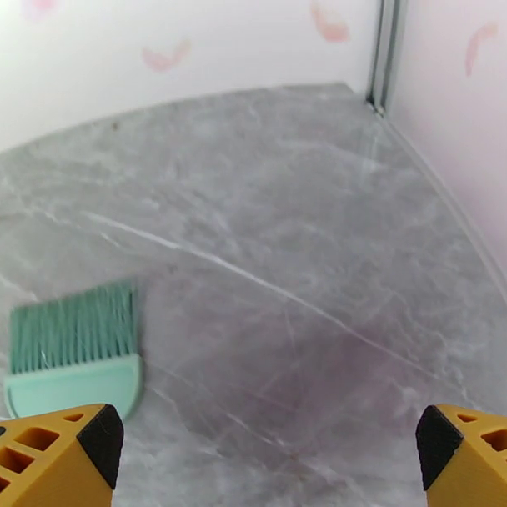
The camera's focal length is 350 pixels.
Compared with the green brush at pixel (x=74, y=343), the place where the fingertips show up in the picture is lower.
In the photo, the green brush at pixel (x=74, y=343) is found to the left of the gripper.
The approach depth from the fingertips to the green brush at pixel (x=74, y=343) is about 11.1 centimeters.
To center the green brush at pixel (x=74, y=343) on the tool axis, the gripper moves 14.4 centimeters to the left and 7.5 centimeters down.
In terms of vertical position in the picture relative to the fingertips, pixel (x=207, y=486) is further down.
